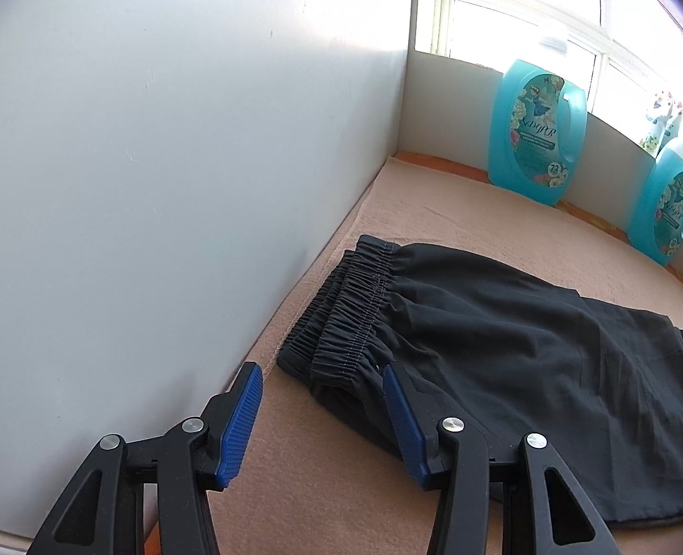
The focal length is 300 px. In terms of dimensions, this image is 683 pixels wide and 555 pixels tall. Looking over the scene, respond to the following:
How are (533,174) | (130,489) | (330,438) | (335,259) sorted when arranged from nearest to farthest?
(130,489) < (330,438) < (335,259) < (533,174)

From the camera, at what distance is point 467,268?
0.226 m

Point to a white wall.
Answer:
[161, 190]

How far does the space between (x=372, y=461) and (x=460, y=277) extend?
0.153 meters

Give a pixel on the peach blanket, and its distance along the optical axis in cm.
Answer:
[472,213], 33.1 cm

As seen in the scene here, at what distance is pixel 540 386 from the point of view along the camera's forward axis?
0.153 metres

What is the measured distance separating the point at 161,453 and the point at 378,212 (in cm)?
29.2

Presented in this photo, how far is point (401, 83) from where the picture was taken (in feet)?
1.282

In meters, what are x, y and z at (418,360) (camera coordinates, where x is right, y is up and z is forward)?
(0.046, -0.049, 0.166)

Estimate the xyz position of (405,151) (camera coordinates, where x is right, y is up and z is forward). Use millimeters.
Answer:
(117, 226, 489)

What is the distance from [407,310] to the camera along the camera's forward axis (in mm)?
176

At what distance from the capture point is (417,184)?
37.0 centimetres

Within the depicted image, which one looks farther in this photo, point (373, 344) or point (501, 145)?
point (501, 145)

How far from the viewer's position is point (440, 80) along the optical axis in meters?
0.388

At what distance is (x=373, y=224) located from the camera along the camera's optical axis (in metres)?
0.293

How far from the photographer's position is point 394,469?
0.132 meters

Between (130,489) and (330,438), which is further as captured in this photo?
(330,438)

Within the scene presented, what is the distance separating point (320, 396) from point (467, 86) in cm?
48.8

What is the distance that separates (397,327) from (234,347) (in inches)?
3.81
